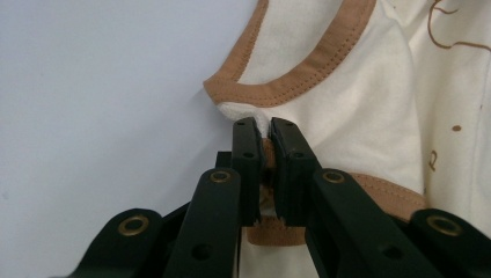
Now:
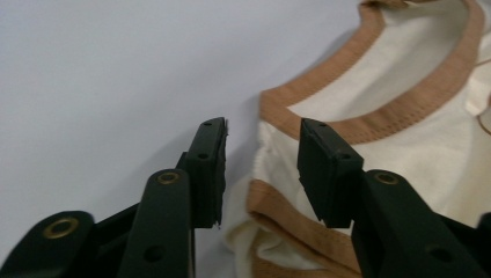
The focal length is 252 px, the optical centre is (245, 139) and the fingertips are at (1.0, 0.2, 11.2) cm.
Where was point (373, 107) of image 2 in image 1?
[311, 46]
